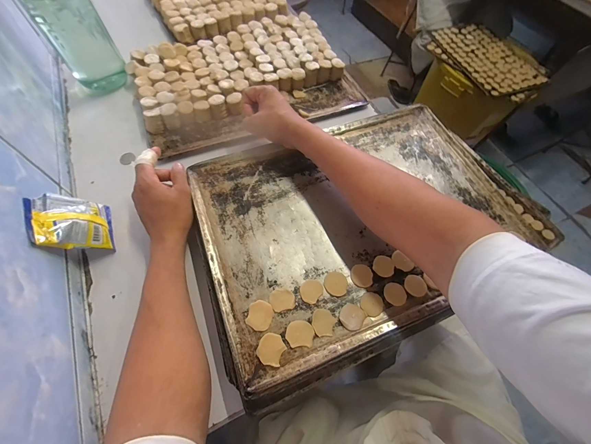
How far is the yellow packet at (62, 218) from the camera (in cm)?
37.8
